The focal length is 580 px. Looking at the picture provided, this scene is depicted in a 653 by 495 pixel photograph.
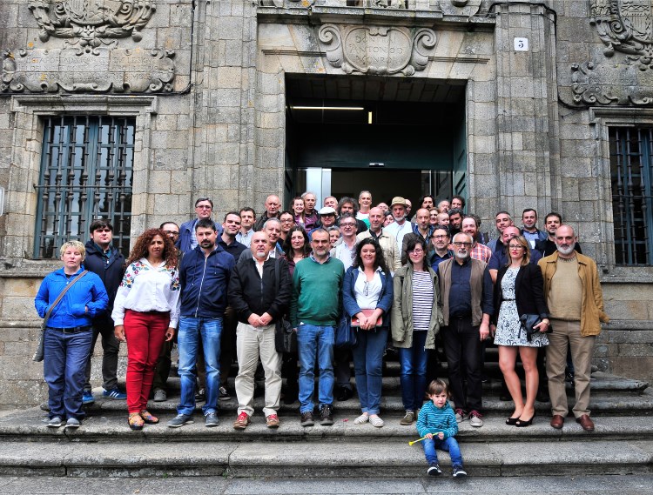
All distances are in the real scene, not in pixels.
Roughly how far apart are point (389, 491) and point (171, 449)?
6.92 ft

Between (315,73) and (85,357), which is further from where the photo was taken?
(315,73)

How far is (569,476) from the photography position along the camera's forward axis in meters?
5.16

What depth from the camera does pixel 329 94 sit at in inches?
422

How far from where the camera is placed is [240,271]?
19.8 feet

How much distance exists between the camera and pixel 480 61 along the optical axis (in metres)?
10.0

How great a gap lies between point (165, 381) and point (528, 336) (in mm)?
4085

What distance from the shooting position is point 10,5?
9953 mm

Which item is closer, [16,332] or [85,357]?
[85,357]

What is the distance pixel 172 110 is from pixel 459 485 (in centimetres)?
747

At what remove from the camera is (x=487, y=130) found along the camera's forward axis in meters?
9.90

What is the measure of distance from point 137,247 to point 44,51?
5.64 meters

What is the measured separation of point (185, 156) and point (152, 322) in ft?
14.3

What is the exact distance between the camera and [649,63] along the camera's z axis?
1005 cm

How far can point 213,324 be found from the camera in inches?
236

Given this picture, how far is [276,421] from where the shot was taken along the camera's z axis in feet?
18.8

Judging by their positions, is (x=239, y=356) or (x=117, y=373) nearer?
(x=239, y=356)

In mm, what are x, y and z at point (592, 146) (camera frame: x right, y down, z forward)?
(4560, -1731, 9930)

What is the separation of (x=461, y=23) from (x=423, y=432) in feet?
24.1

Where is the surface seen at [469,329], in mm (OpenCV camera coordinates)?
(1517, 867, 6137)

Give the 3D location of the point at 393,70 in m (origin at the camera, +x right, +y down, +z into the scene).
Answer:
(1.13, -3.02, 9.86)
